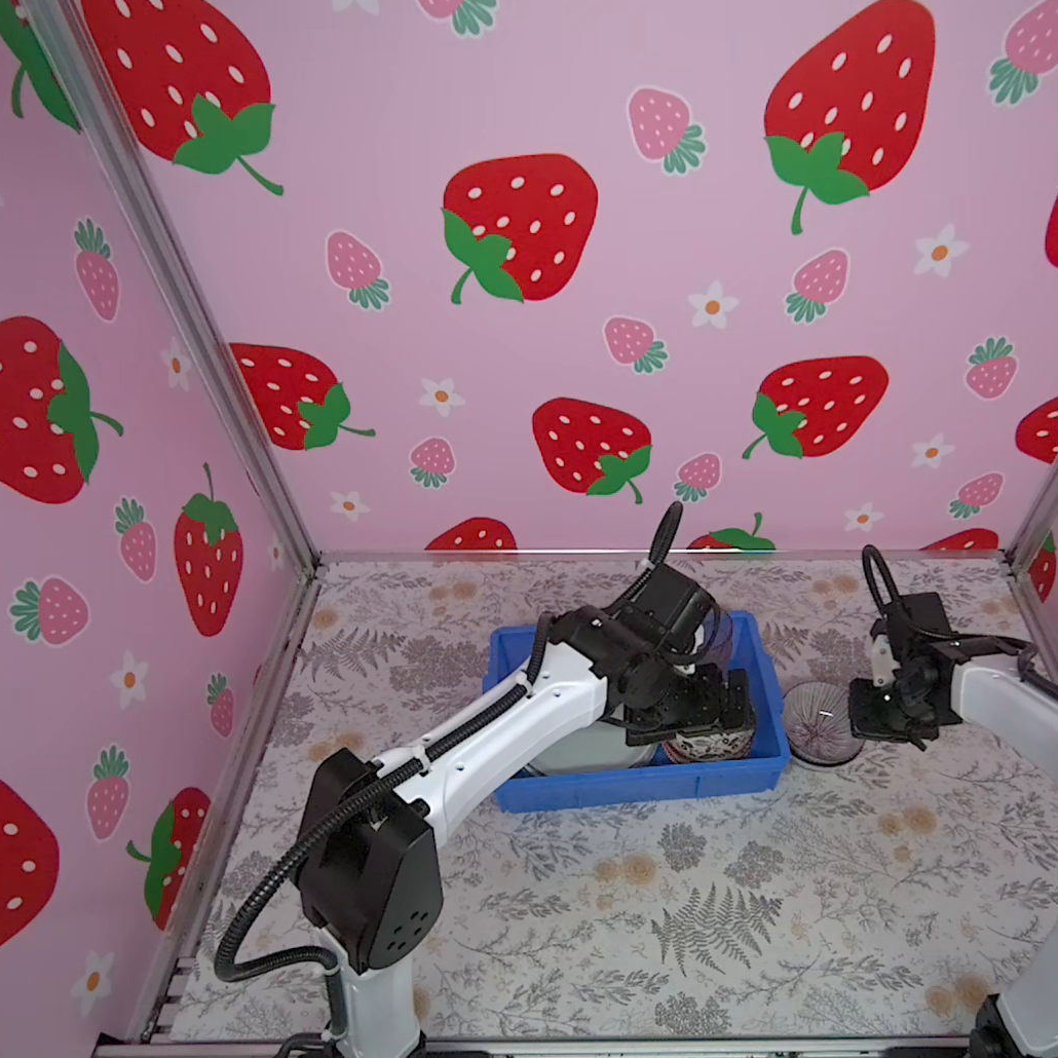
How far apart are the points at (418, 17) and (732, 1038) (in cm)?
107.8
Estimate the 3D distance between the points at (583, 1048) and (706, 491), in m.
0.788
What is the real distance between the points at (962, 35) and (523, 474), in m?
0.733
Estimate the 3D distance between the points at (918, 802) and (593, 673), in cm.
59.3
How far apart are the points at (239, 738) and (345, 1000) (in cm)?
62.6
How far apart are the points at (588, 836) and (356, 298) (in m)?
0.734
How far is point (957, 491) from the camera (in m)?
1.187
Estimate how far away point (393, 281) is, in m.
0.934
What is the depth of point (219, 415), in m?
1.020
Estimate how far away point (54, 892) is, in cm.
72.4
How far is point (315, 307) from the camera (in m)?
0.947
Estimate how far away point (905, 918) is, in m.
0.871
